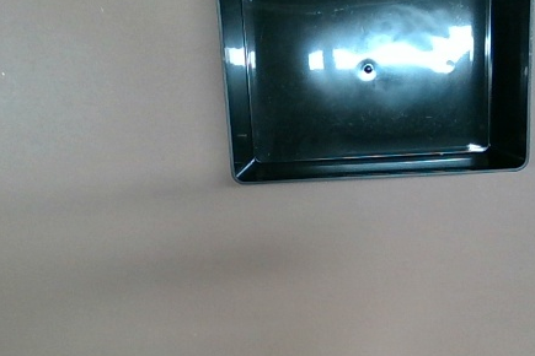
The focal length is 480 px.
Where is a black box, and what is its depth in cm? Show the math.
Position in the image: (512, 55)
Edges: (224, 67), (528, 49)
Apparent size = √((528 - 224)² + (67 - 49)²) = 305 px
Real size ≈ 34.1 cm
Distance from the camera = focal length · real size / apparent size = 480 · 34.1 / 305 = 53.7 cm
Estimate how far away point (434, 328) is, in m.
0.656
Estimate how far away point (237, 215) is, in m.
0.636
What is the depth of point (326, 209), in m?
0.629
